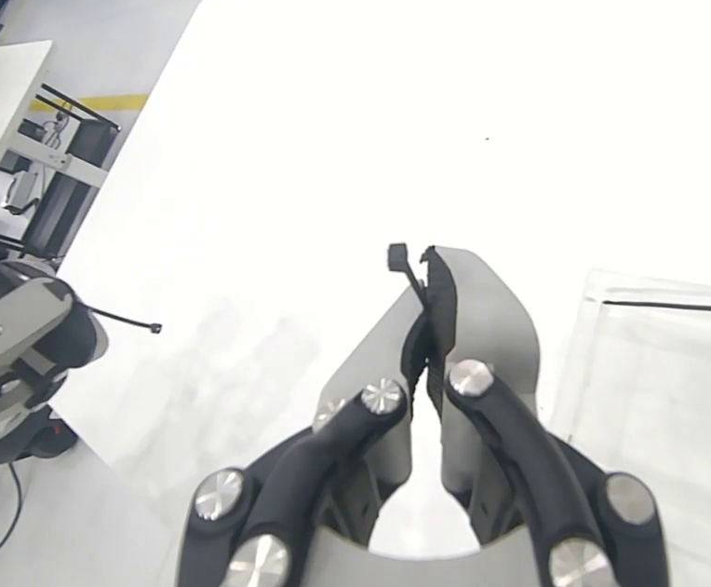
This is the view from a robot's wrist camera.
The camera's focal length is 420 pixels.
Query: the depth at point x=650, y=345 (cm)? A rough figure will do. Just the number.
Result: 19
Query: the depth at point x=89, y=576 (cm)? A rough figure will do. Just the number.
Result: 141
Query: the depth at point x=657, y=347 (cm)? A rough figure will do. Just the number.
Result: 19
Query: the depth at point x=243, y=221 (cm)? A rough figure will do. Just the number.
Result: 45
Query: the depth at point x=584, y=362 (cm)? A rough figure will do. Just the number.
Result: 21
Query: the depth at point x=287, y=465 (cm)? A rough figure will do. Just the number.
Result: 8
